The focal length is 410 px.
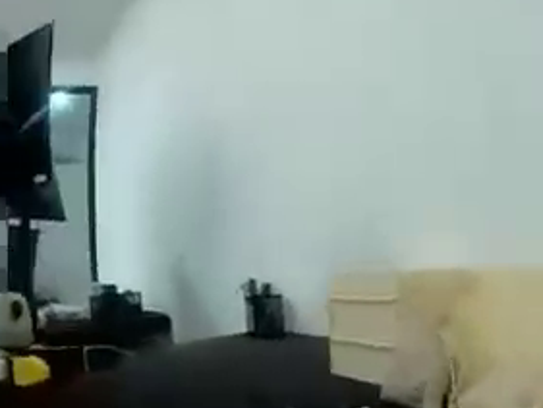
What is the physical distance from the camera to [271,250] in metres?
1.058

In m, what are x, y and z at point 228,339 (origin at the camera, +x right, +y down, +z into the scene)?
(-0.102, 0.319, 0.932)

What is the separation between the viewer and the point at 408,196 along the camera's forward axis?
0.730m

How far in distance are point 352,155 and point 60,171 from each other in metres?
2.284

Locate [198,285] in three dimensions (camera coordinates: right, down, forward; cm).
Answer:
(-25.4, 27.6, 138.0)

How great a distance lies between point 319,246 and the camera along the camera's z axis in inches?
36.06

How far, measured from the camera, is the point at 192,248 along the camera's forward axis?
55.97 inches

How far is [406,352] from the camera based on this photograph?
0.418 metres

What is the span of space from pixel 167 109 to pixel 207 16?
43.1 centimetres

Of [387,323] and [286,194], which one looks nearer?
[387,323]

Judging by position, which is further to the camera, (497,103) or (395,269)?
(395,269)

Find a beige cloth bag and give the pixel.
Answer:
[511, 356]

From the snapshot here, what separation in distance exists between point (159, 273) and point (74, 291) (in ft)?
3.785

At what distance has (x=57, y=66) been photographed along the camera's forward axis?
8.108 ft

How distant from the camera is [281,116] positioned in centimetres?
104.1

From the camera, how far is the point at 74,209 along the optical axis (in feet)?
8.238

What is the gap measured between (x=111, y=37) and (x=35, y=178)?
6.776ft

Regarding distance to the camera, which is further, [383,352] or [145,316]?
[145,316]
